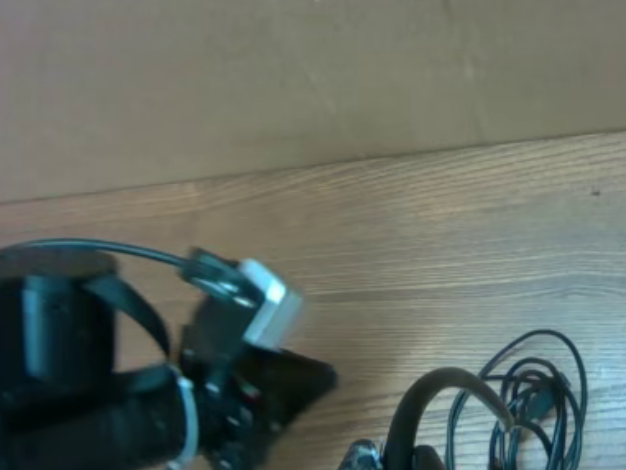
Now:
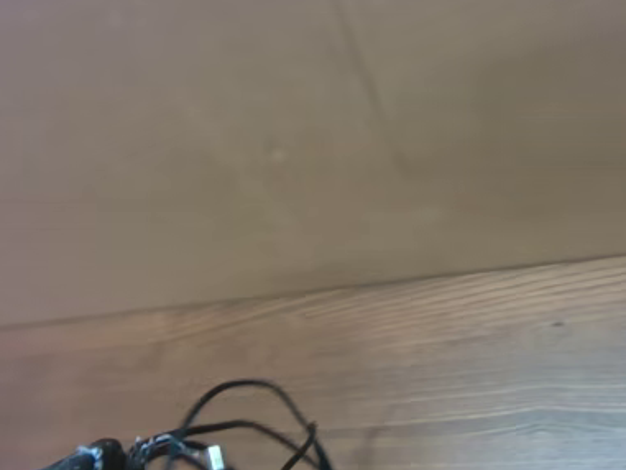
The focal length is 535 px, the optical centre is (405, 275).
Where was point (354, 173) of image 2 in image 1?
[397, 20]
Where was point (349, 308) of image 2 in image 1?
[382, 177]
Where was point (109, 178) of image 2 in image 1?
[142, 24]
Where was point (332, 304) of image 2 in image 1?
[366, 174]
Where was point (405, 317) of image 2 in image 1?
[439, 187]
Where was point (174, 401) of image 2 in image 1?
hidden
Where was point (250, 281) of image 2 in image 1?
[283, 149]
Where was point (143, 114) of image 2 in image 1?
out of view
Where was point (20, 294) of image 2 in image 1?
[53, 162]
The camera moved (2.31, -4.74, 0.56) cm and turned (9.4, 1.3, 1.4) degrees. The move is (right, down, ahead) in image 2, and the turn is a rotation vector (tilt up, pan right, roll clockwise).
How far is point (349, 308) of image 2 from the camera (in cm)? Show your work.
In image 1: (382, 177)
Lens distortion: small
With the camera's turn undone = (382, 177) rotated by (-9.4, -1.3, -1.4) degrees = (369, 267)
Shift in y = 267 - 308 = -41 px
Pixels from centre = 267 - 275 = -8 px
Depth = (focal length × move down - pixels from centre × move ahead) / shift = (535 × (-4.74) - (-8) × 0.56) / (-41) = (-2535.9 - (-4.48)) / (-41) = -2531.42 / (-41) = 61.7 cm
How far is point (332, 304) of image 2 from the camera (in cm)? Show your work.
In image 1: (366, 174)
Lens distortion: small
With the camera's turn undone = (366, 174) rotated by (-9.4, -1.3, -1.4) degrees = (353, 264)
Shift in y = 264 - 304 = -40 px
Pixels from centre = 264 - 275 = -11 px
Depth = (focal length × move down - pixels from centre × move ahead) / shift = (535 × (-4.74) - (-11) × 0.56) / (-40) = (-2535.9 - (-6.16)) / (-40) = -2529.74 / (-40) = 63.2 cm
